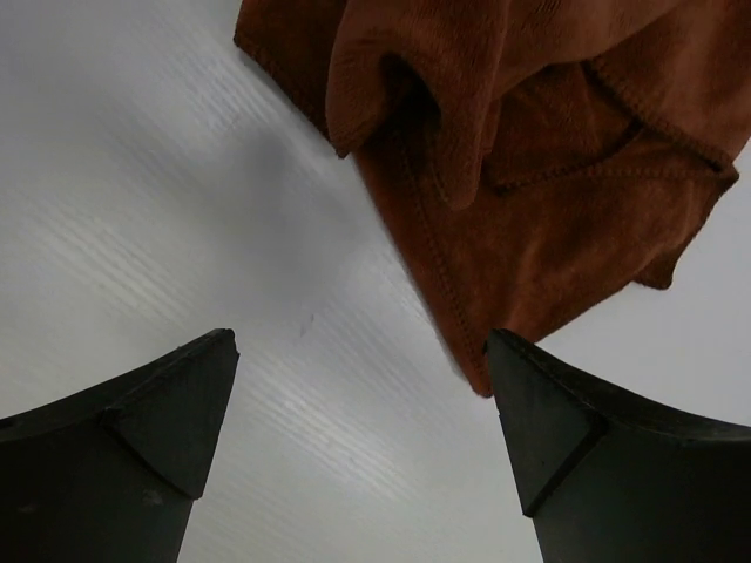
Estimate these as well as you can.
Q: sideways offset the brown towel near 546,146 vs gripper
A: Something like 0.081m right.
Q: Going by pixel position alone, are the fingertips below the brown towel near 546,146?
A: Yes.
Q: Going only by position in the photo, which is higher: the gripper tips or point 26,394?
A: In the photo, the gripper tips appear higher than point 26,394.
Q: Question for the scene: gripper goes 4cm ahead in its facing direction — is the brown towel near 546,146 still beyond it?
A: Yes
